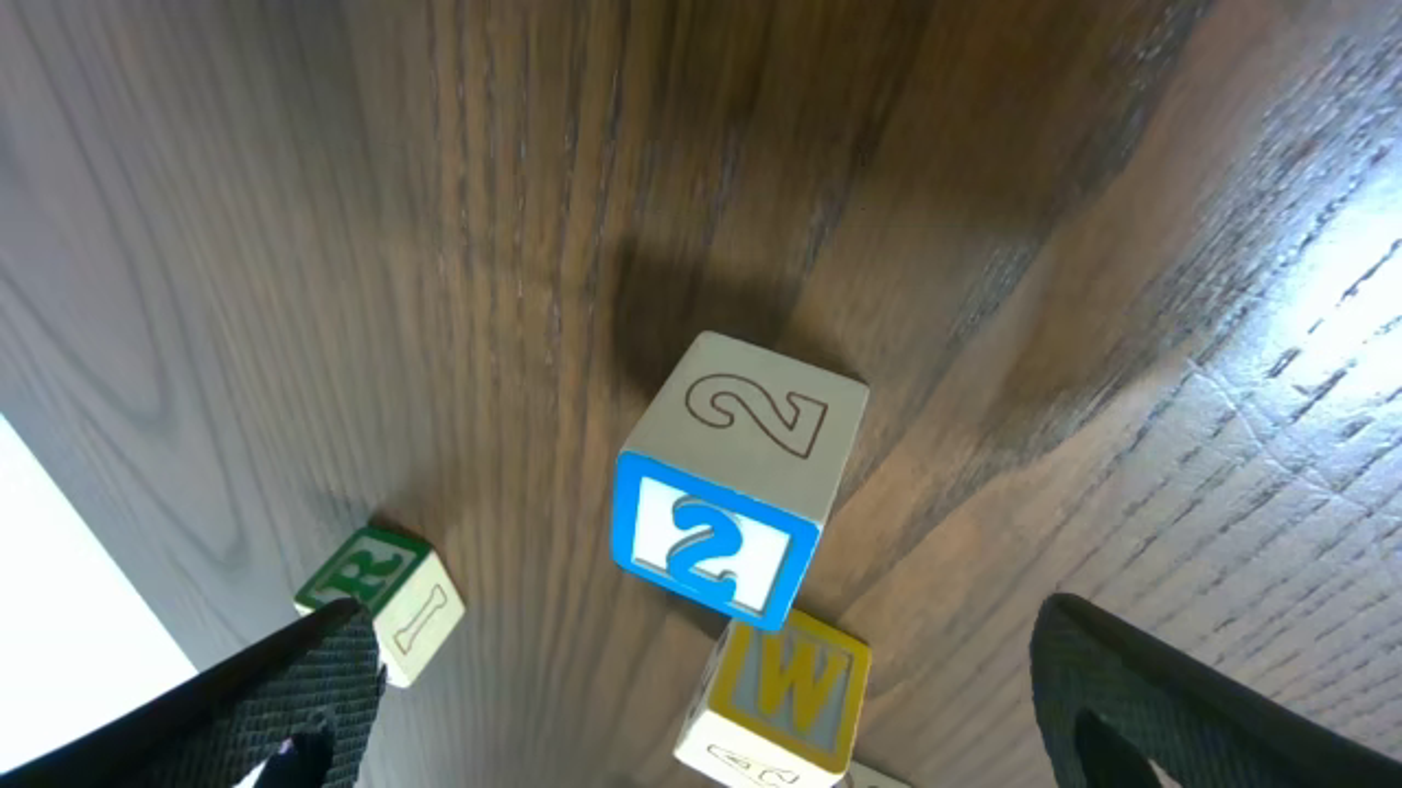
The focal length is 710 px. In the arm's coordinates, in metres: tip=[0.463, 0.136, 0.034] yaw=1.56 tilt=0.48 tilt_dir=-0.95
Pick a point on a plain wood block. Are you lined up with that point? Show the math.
Plain wood block: at (732, 458)
Spot straight below the gripper: (728, 575)
Error right in the picture ≈ -0.001 m
Error up in the picture ≈ 0.019 m
Picture right, in the arm's axes = (cos(yaw), sin(yaw)) = (cos(1.56), sin(1.56)) = (0.011, 1.000)
Picture up, in the arm's axes = (-sin(yaw), cos(yaw)) = (-1.000, 0.011)
Move = error right * picture right + error up * picture up = -0.001 * (0.011, 1.000) + 0.019 * (-1.000, 0.011) = (-0.019, -0.001) m
Goal = tip + move = (0.463, 0.136) + (-0.019, -0.001) = (0.444, 0.135) m
Length of the move = sqrt((-0.019)^2 + (-0.001)^2) = 0.019 m
Lined up (within 0.02 m)? 0.019 < 0.02, so yes
